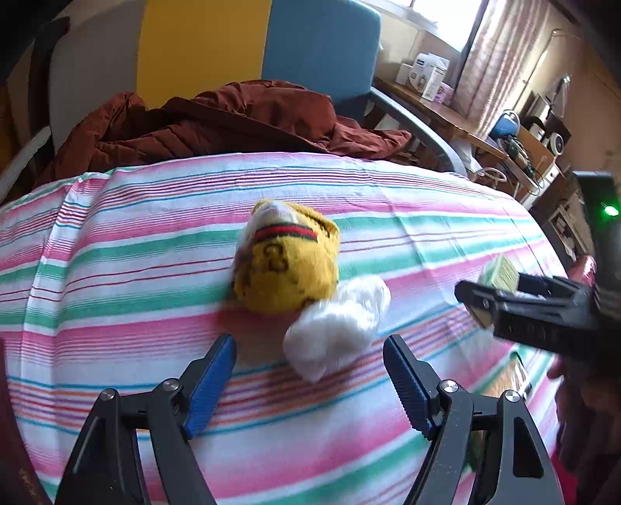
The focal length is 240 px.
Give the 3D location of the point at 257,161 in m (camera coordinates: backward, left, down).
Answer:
(-0.227, 0.053, -0.115)

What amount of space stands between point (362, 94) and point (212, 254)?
79.5 centimetres

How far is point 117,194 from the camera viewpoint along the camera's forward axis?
165 mm

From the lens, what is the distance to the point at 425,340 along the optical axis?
0.159 metres

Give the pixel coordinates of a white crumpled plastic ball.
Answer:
[338, 329]

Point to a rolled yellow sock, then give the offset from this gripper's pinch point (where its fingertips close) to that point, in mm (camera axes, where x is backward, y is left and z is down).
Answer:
(290, 260), offset (17, 9, -40)

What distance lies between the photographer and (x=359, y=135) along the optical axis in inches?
13.71

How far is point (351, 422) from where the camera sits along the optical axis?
0.388ft

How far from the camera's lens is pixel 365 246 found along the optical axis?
19.4 cm

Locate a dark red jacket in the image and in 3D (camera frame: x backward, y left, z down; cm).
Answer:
(217,121), at (-26.3, 12.6, -20.7)

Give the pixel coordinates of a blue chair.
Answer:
[322, 49]

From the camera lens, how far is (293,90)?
0.294 metres

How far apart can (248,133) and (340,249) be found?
8.39 inches

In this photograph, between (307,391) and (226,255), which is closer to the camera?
(307,391)

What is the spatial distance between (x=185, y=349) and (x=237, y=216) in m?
0.109

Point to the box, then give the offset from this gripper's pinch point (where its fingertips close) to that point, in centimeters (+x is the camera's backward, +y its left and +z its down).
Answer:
(500,274), offset (-2.5, -16.4, -3.2)

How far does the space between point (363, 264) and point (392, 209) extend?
8.7cm

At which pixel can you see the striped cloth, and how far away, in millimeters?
(116, 240), 141 millimeters

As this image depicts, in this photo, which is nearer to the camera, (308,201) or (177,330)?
(177,330)

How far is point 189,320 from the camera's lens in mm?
129

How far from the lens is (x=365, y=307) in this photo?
11.9 cm

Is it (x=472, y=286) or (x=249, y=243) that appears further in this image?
(x=472, y=286)

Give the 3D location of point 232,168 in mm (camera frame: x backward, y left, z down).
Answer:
(-212, 76, -102)
